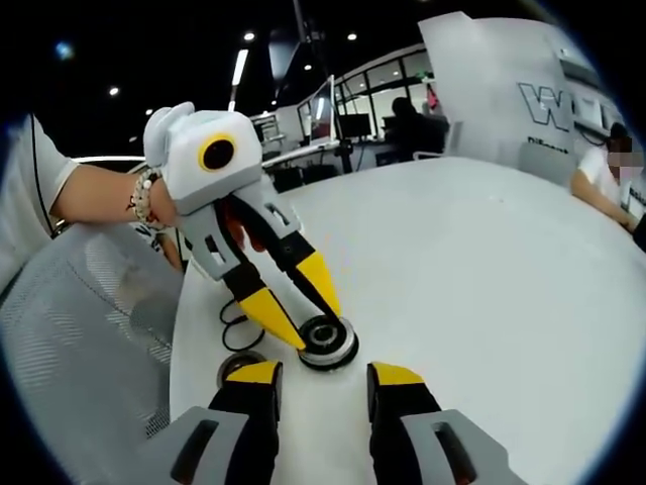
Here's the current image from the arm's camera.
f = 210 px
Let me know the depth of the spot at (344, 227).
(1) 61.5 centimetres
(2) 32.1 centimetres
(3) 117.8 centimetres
2
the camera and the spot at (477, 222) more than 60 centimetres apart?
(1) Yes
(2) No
2
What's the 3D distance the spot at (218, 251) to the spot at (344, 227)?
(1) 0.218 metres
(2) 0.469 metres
1
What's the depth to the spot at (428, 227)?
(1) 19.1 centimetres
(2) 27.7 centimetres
2
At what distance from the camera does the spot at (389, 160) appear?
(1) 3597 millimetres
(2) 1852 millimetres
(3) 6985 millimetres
2
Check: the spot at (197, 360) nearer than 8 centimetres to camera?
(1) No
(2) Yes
1
